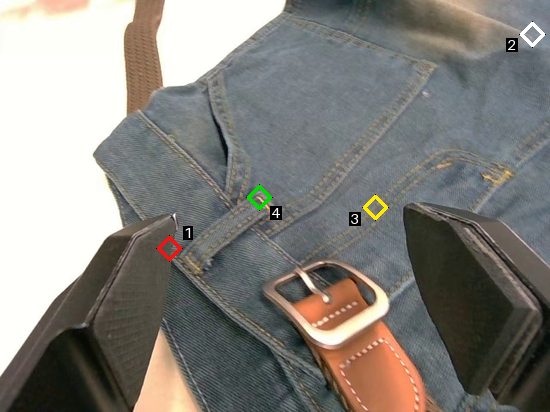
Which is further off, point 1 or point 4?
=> point 4
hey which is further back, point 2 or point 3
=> point 2
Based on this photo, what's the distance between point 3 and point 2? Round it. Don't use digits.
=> eight inches
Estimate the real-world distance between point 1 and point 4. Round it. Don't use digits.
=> three inches
